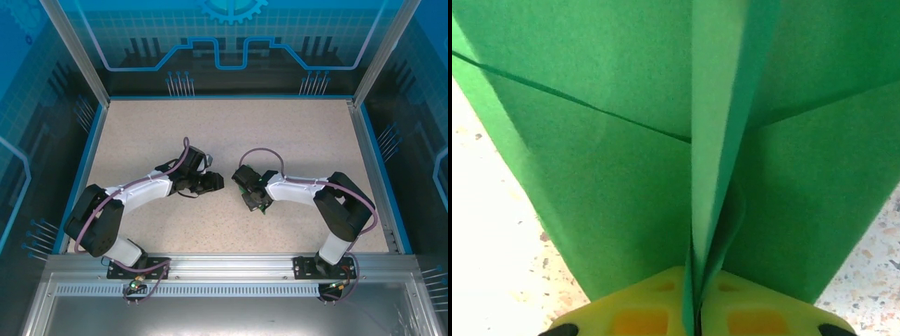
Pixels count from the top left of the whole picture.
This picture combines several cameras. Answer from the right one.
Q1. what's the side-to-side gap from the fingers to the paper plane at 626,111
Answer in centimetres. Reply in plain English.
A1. Should be 1.6 cm to the left.

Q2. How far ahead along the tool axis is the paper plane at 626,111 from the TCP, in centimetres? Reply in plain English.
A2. 0.9 cm forward.

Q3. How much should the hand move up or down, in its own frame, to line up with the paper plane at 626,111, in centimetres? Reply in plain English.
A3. About 4.4 cm up.

